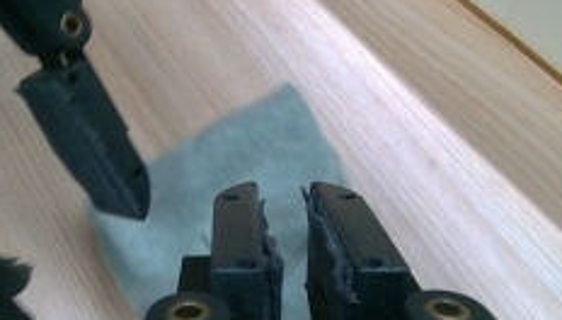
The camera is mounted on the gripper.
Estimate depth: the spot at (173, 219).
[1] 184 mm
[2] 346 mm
[1] 184 mm
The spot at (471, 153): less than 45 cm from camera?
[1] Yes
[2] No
[1] Yes
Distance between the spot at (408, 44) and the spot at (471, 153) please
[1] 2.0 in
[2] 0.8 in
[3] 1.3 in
[1] 2.0 in
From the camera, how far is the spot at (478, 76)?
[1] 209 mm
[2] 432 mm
[1] 209 mm
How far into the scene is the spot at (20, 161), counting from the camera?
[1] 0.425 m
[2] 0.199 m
[2] 0.199 m
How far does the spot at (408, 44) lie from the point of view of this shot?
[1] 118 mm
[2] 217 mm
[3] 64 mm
[2] 217 mm
